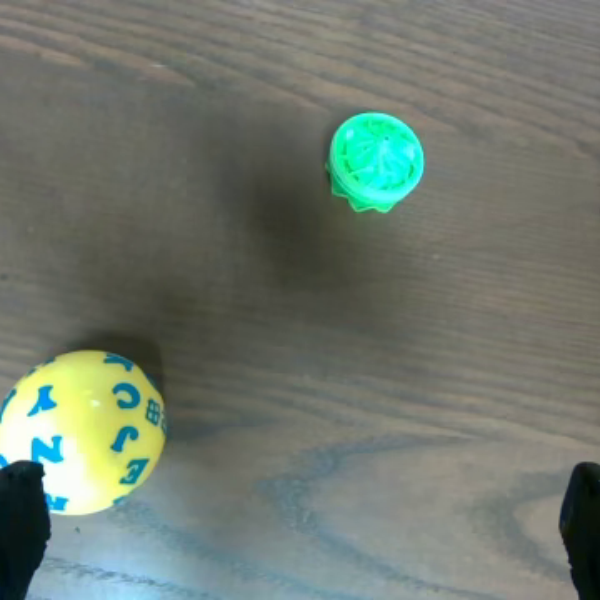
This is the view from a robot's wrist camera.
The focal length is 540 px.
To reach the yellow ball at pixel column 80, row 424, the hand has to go left.
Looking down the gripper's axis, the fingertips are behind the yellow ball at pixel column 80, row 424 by 3.4 in.
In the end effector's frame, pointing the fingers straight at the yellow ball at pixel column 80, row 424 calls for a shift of 3.1 in to the left and 2.1 in down.
